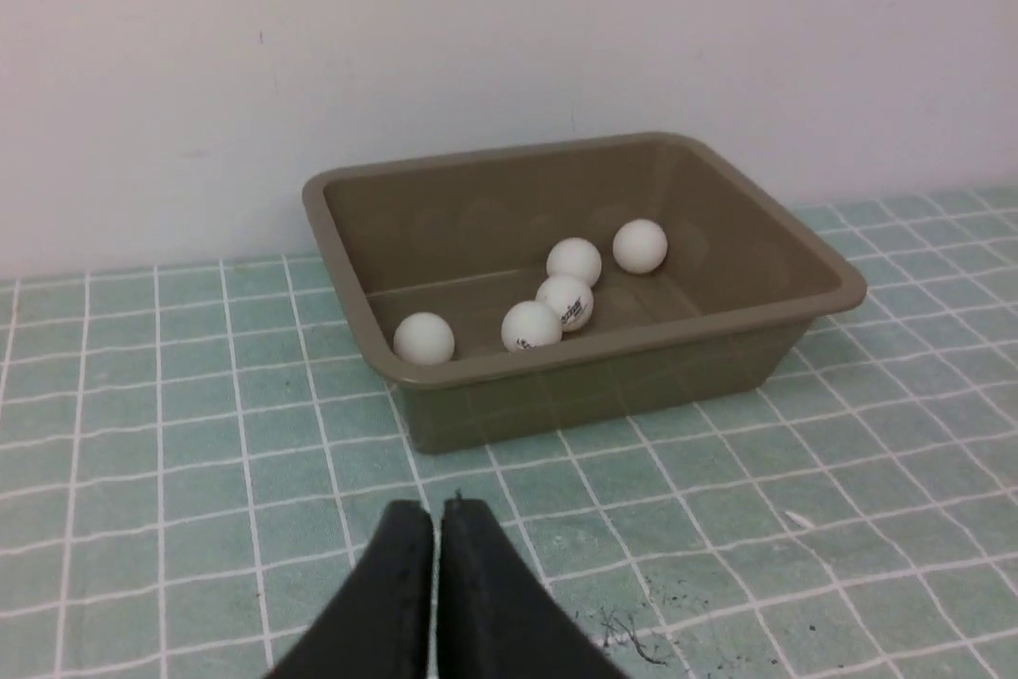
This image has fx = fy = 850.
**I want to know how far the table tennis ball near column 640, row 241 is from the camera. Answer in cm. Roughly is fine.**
The depth is 63 centimetres.

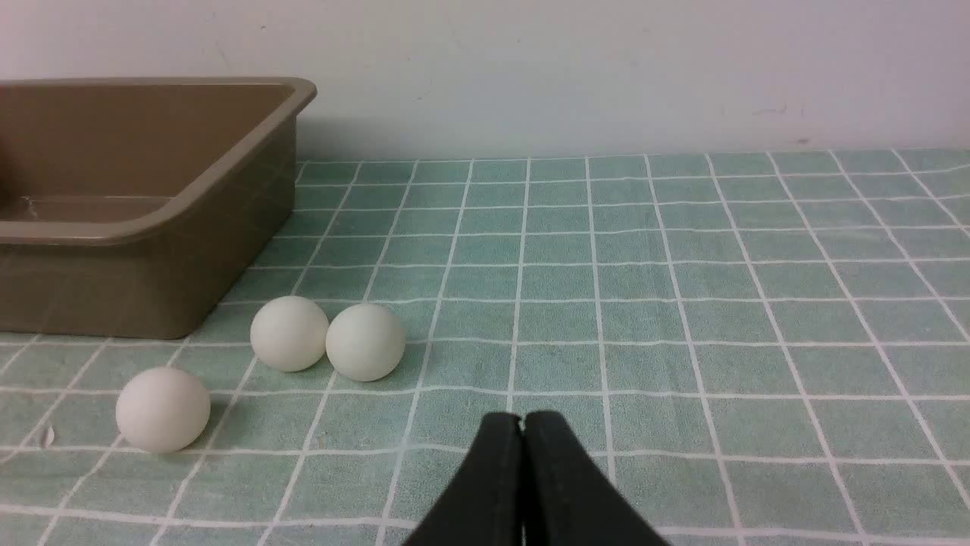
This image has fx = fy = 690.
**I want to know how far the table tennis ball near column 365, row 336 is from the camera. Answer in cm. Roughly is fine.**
The depth is 34 centimetres.

